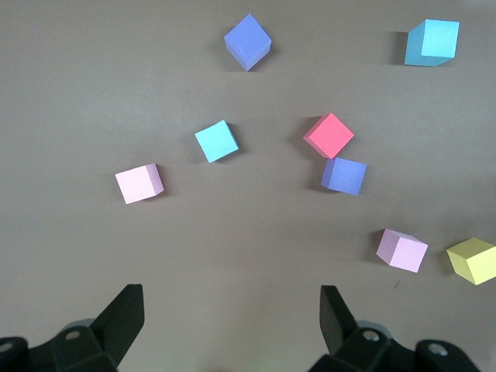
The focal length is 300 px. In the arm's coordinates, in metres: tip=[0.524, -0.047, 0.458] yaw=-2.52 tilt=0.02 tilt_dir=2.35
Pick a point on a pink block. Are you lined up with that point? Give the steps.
Pink block: pixel (140, 182)
Where the gripper would land: (245, 194)
Error right in the image ≈ -0.194 m
Error up in the image ≈ 0.035 m
Image right, in the arm's axes = (cos(yaw), sin(yaw)) = (cos(-2.52), sin(-2.52)) = (-0.813, -0.582)
Image up, in the arm's axes = (-sin(yaw), cos(yaw)) = (0.582, -0.813)
Move = error right · image right + error up · image up = -0.194 · (-0.813, -0.582) + 0.035 · (0.582, -0.813) = (0.178, 0.084) m
New position = tip + move = (0.524, -0.047) + (0.178, 0.084) = (0.702, 0.037) m
Length of the move = √(0.178² + 0.084²) = 0.197 m
Lined up (within 0.02 m)? 0.197 ≥ 0.02, so no
